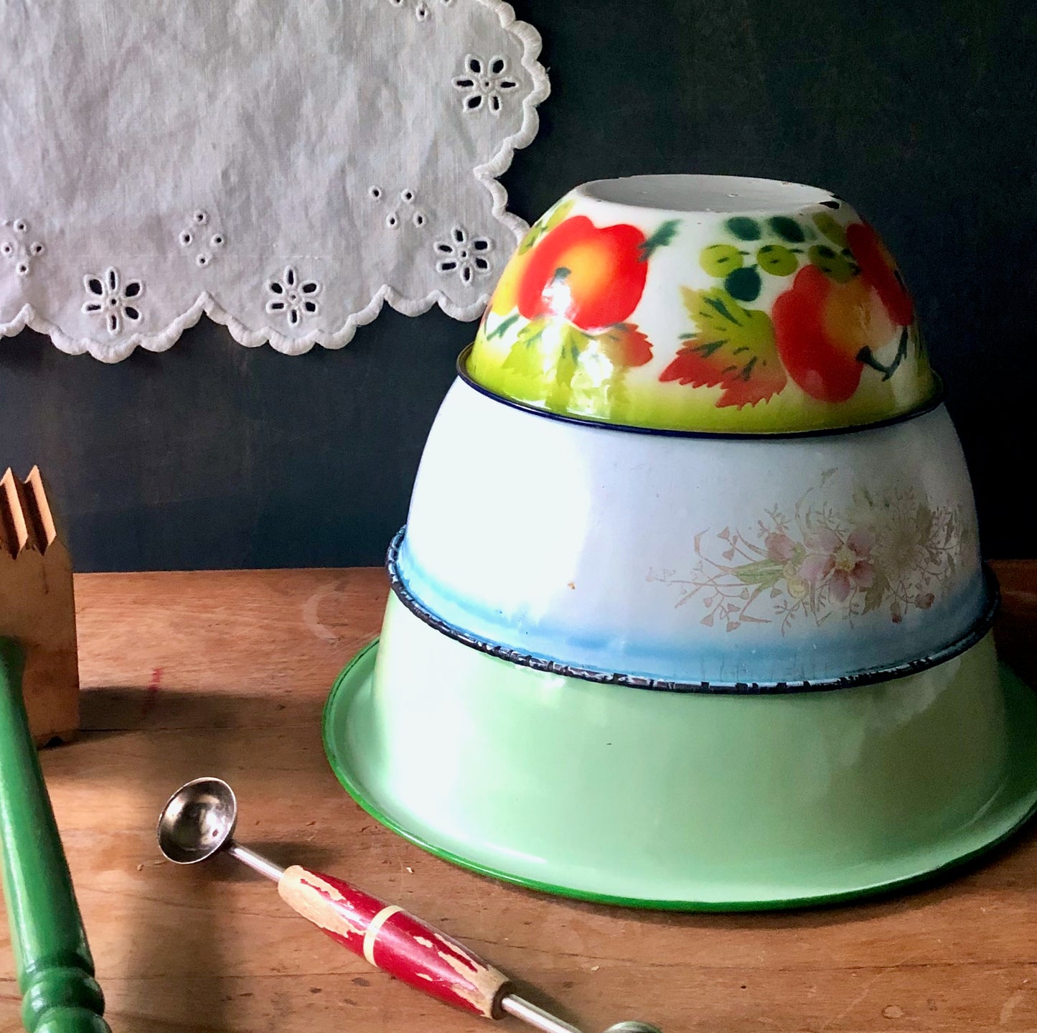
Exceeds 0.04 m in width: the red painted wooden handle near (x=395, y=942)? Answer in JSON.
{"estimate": false}

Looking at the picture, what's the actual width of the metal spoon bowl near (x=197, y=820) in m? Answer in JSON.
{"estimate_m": 0.023}

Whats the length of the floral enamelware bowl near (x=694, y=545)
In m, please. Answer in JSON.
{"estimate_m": 0.175}

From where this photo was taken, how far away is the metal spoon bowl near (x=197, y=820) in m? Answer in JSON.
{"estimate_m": 0.575}

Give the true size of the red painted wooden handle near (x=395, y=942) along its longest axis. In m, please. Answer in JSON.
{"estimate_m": 0.072}

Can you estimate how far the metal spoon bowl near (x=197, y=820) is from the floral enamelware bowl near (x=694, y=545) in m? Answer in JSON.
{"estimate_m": 0.188}

